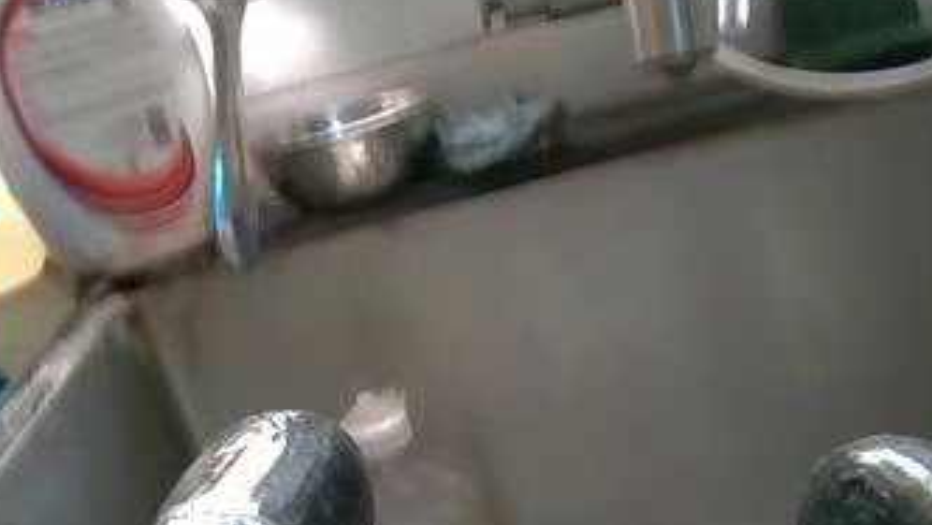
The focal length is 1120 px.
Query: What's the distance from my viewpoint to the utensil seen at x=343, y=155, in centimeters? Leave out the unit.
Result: 48.5
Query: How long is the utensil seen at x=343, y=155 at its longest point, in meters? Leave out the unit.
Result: 0.073
